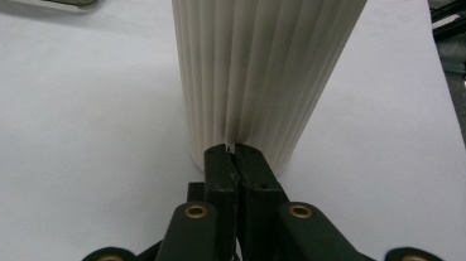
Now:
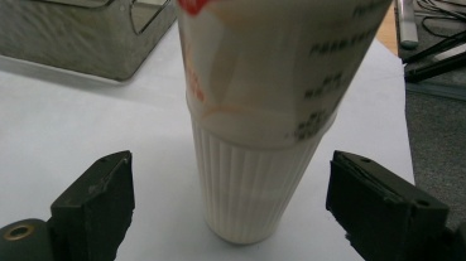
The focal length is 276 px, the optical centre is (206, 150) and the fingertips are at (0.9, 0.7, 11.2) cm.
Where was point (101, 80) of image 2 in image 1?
[57, 7]
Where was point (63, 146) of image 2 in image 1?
[6, 81]
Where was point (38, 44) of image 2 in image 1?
out of view
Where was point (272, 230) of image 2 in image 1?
[284, 166]
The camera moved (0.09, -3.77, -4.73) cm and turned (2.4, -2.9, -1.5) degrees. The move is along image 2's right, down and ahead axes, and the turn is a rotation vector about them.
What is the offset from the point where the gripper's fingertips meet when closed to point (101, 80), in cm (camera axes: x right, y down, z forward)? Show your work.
Match in image 1: (57, 7)
Lens distortion: small
With the camera's turn undone = (57, 7) rotated by (-2.4, 2.9, 1.5) degrees = (81, 21)
Parallax in y = 21 − 80 = -59 px
Pixels from centre = 21 − 150 = -129 px
Depth = (focal length × move down − pixels from centre × move ahead) ÷ parallax = (276 × (-3.77) − (-129) × (-4.73)) ÷ (-59) = (-1040.52 − 610.17) ÷ (-59) = -1650.69 ÷ (-59) = 28.0 cm
Right of the camera ≈ -10.7 cm
Down from the camera ≈ -7.3 cm
Offset = (right, down, depth) − fingertips = (-10.7, -7.3, 28.0) − (0.9, 0.7, 11.2) = (-11.6, -8.0, 16.8) cm
Would closing now pinch that exact spot? no
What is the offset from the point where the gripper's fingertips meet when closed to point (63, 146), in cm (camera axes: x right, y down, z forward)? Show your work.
Match in image 1: (6, 81)
Lens distortion: small
With the camera's turn undone = (6, 81) rotated by (-2.4, 2.9, 1.5) degrees = (30, 90)
Parallax in y = 90 − 146 = -56 px
Pixels from centre = 90 − 150 = -60 px
Depth = (focal length × move down − pixels from centre × move ahead) ÷ parallax = (276 × (-3.77) − (-60) × (-4.73)) ÷ (-56) = (-1040.52 − 283.8) ÷ (-56) = -1324.32 ÷ (-56) = 23.6 cm
Right of the camera = (x − centre x) × depth ÷ focal length = (63 − 206) × 23.6 ÷ 276 = -12.2 cm
Down from the camera = (y − centre y) × depth ÷ focal length = (146 − 150) × 23.6 ÷ 276 = -0.3 cm
Offset = (right, down, depth) − fingertips = (-12.2, -0.3, 23.6) − (0.9, 0.7, 11.2) = (-13.1, -1.0, 12.4) cm
Would closing now pinch that exact spot? no
